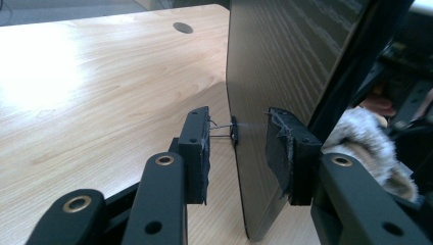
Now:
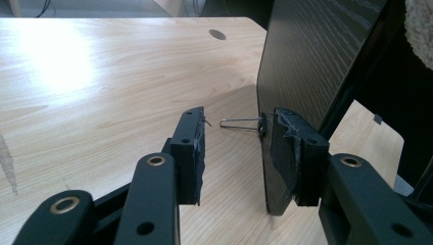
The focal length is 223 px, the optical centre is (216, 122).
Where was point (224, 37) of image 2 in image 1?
[190, 30]
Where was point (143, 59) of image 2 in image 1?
[93, 69]
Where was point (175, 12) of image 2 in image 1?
[147, 2]
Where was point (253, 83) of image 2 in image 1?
[224, 80]
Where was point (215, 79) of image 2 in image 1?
[181, 81]
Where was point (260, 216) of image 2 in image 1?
[235, 240]
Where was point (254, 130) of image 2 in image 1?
[226, 137]
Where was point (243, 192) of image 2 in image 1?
[215, 214]
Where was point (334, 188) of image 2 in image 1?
on the gripper
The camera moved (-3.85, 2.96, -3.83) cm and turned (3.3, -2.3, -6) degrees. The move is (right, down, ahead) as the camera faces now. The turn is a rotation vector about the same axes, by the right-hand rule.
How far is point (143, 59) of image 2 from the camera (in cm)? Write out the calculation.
Match in image 1: (93, 69)
Lens distortion: small
With the camera's turn undone = (93, 69) rotated by (-3.3, 2.3, 6) degrees = (111, 72)
Parallax in x = 111 - 143 = -32 px
Pixels from centre = 111 - 216 = -105 px
Depth = (focal length · move right - pixels from centre · move ahead) / parallax = (223 · (-3.85) - (-105) · (-3.83)) / (-32) = (-858.55 - 402.15) / (-32) = -1260.7 / (-32) = 39.4 cm
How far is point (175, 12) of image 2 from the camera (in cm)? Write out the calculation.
Match in image 1: (147, 2)
Lens distortion: small
With the camera's turn undone = (147, 2) rotated by (-3.3, 2.3, 6) degrees = (170, 13)
Parallax in x = 170 - 175 = -5 px, too small to triangulate
Depth by eye ≈ 212.2 cm
